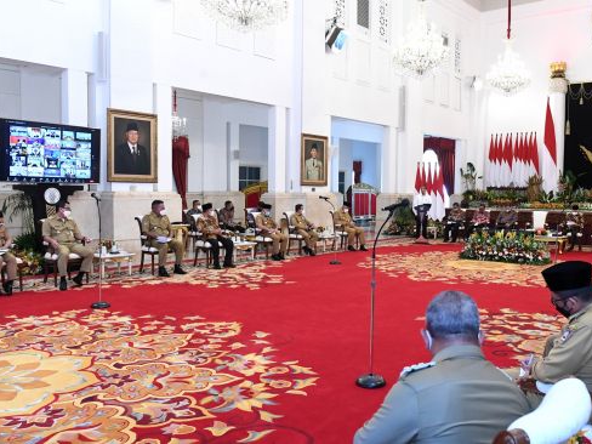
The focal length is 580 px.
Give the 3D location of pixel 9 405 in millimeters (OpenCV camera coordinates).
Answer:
(-1815, 1166, 3787)

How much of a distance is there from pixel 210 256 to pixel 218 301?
355cm

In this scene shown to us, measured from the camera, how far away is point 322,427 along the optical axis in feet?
11.1

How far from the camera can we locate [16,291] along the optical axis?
299 inches

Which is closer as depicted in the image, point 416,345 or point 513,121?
point 416,345

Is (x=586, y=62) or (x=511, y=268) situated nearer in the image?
(x=511, y=268)

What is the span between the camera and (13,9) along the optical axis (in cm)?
895

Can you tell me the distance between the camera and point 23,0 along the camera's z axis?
9.07 meters

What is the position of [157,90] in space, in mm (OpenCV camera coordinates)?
(-2541, -2418, 10788)

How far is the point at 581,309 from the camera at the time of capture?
262 centimetres

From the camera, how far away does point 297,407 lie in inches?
146

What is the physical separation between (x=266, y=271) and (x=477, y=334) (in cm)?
793

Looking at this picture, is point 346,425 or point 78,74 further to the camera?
point 78,74

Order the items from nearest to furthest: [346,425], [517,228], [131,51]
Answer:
[346,425] < [131,51] < [517,228]

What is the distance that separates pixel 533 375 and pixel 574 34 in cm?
1770

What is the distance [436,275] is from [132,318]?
500 cm

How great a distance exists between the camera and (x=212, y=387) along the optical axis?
4.07 m

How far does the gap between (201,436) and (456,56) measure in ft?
58.6

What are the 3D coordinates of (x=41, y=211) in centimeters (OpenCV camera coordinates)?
(-383, -16, 900)

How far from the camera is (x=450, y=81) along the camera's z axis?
732 inches

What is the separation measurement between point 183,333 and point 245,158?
1283cm

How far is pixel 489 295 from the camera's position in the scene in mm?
7514

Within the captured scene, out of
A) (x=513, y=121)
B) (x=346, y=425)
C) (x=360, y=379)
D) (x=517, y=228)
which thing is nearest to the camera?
(x=346, y=425)
